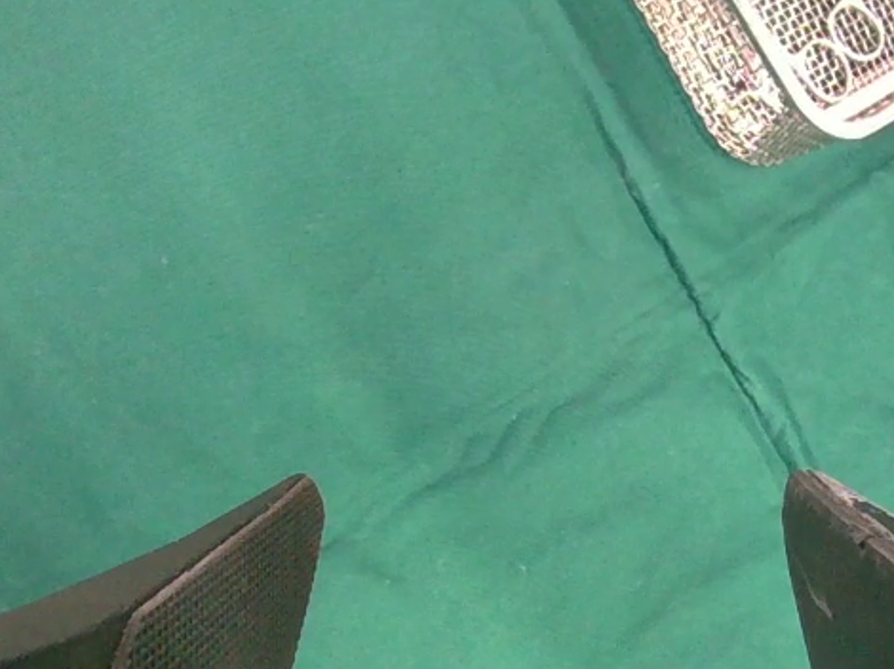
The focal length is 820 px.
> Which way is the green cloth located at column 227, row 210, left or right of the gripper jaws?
left
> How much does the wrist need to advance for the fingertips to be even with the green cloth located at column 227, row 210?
0.163 m
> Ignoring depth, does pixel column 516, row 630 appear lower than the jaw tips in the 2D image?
yes
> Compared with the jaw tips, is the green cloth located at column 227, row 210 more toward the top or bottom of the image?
top
